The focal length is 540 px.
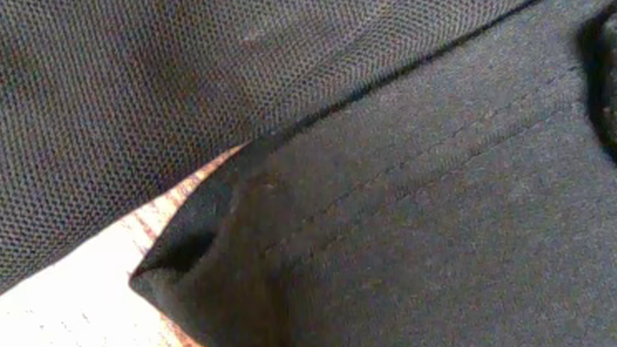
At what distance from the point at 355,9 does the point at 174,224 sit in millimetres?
45

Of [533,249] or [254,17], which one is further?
[533,249]

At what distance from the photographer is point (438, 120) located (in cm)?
9.6

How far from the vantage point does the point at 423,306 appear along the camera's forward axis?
0.098 meters

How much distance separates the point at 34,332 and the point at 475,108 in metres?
0.088

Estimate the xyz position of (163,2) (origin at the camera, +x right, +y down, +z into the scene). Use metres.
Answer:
(-0.021, -0.025, 0.077)

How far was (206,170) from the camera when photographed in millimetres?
92

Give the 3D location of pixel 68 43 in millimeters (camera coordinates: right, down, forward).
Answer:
(-34, -18, 74)

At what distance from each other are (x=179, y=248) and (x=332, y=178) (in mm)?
29

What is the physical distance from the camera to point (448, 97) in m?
0.095

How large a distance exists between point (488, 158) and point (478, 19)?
0.026m

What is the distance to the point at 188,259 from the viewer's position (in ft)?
0.295

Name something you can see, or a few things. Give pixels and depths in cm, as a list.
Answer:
- black shirt (498,263): 9.9 cm

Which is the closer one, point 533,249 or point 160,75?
point 160,75

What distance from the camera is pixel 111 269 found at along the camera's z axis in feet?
0.298

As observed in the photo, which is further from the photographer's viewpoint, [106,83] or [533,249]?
[533,249]

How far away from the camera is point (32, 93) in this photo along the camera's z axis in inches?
2.85

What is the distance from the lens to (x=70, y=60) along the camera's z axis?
74 mm
